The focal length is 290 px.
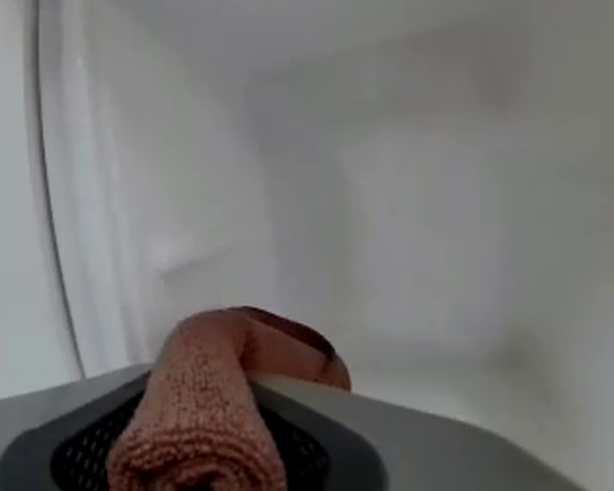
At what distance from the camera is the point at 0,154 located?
0.207ft

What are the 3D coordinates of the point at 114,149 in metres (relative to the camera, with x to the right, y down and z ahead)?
(-0.074, -0.038, 0.094)

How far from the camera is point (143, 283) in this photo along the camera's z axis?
11.1cm

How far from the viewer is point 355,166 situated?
0.224 metres

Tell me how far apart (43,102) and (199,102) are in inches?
3.92

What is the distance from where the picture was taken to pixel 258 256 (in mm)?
218

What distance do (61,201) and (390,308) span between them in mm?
231

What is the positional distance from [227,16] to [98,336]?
0.188 meters

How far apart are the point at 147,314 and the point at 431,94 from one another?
0.229 metres

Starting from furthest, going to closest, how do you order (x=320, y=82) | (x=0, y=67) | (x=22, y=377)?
(x=320, y=82)
(x=22, y=377)
(x=0, y=67)

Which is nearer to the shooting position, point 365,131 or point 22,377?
point 22,377

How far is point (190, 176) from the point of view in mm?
149

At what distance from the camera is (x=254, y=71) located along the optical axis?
0.205m

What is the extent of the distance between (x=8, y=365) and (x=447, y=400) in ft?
0.973

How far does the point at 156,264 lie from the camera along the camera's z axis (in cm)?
12.1

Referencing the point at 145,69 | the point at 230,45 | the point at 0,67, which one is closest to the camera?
the point at 0,67

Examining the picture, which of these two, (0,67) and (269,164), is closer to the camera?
(0,67)

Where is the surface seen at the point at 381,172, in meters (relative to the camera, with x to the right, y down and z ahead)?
(0.056, -0.052, 0.222)

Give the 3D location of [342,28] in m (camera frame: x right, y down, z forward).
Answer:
(0.035, -0.152, 0.187)

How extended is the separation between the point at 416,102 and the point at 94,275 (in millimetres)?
228

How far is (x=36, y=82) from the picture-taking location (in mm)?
69

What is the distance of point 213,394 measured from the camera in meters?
0.065

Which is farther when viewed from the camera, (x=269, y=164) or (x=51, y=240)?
(x=269, y=164)
